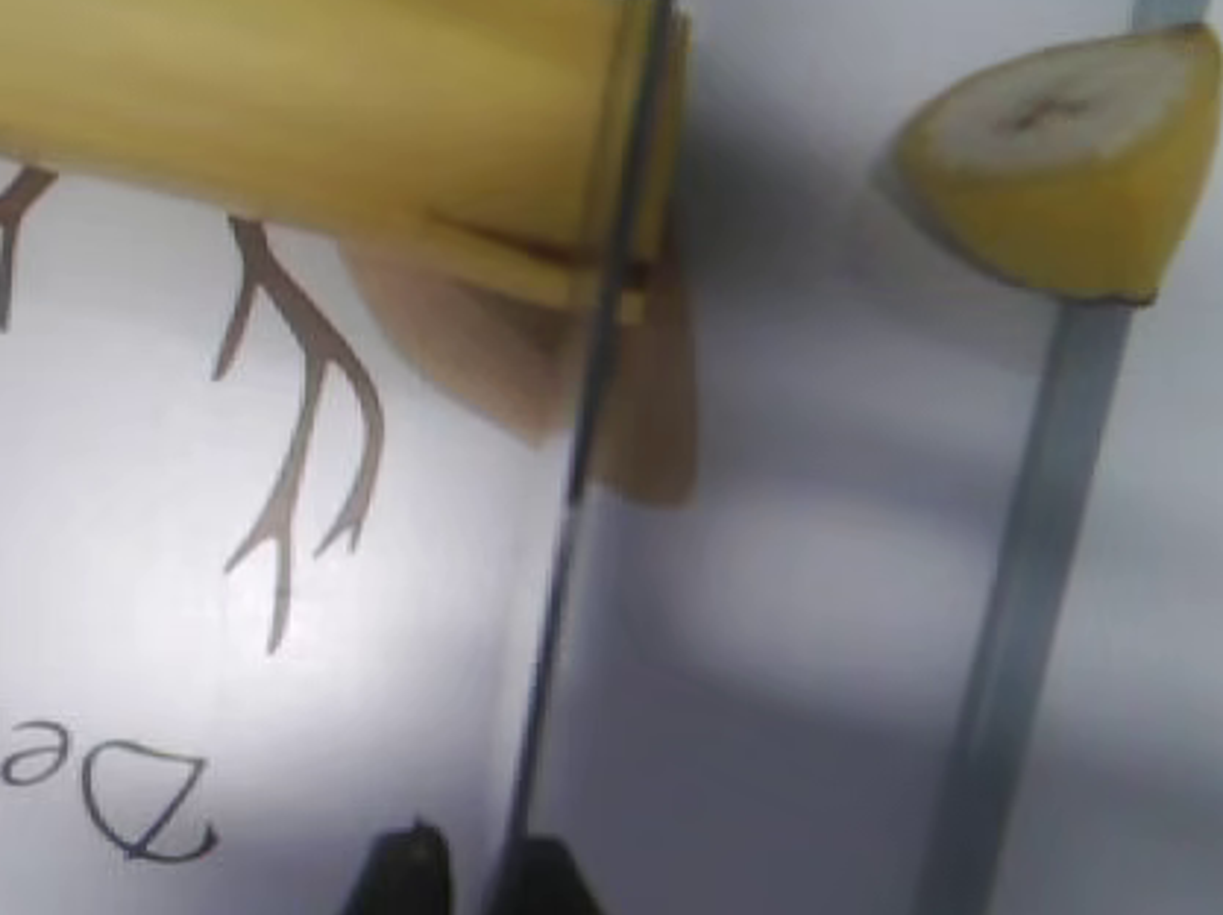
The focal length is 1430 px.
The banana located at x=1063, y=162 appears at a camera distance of 0.142 meters.
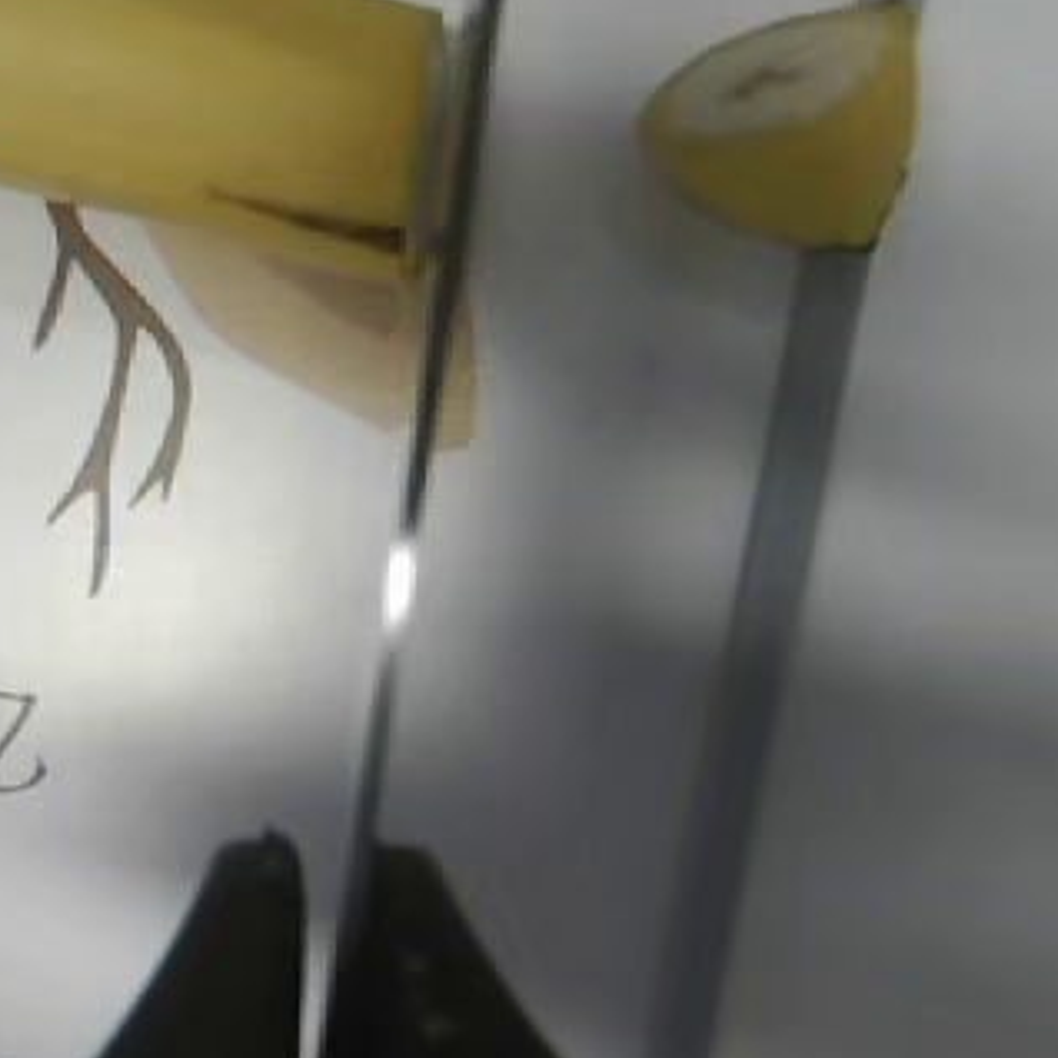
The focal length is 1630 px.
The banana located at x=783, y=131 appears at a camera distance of 0.180 meters.
